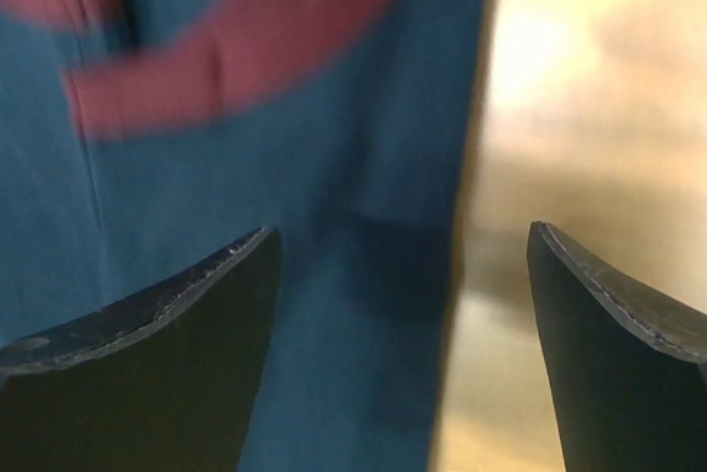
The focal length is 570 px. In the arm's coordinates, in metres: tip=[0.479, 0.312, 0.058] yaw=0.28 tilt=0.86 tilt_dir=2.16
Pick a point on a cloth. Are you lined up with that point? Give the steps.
Cloth: pixel (220, 10)
Going straight down, the gripper lands at: (424, 228)
Offset right in the picture ≈ -0.063 m
Offset up in the picture ≈ 0.065 m
Picture right, in the arm's axes = (cos(yaw), sin(yaw)) = (cos(0.28), sin(0.28)) = (0.961, 0.276)
Picture up, in the arm's axes = (-sin(yaw), cos(yaw)) = (-0.276, 0.961)
Move = offset right · picture right + offset up · picture up = -0.063 · (0.961, 0.276) + 0.065 · (-0.276, 0.961) = (-0.078, 0.045) m
Goal = tip + move = (0.479, 0.312) + (-0.078, 0.045) = (0.401, 0.357) m
Length of the move = √((-0.078)² + 0.045²) = 0.090 m
Lined up (within 0.02 m)? 0.090 ≥ 0.02, so no
